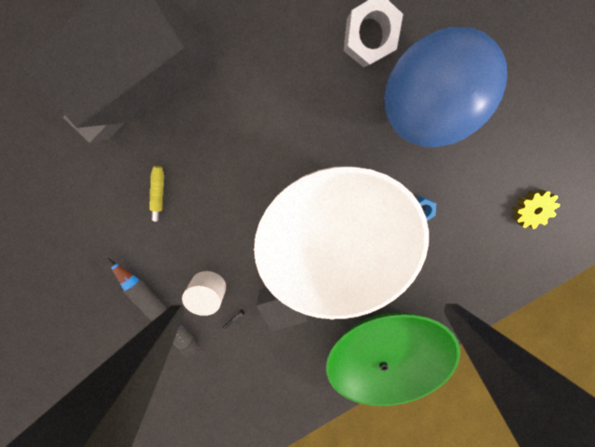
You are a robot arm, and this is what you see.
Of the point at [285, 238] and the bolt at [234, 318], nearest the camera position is the point at [285, 238].
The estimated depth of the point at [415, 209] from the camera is 18.4 cm.
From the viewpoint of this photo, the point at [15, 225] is 23.6 cm away.
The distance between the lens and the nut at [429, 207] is 22.7 cm.
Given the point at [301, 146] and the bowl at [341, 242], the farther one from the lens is the bowl at [341, 242].
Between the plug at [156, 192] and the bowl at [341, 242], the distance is 16.7 cm.
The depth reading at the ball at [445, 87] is 13.7 cm.
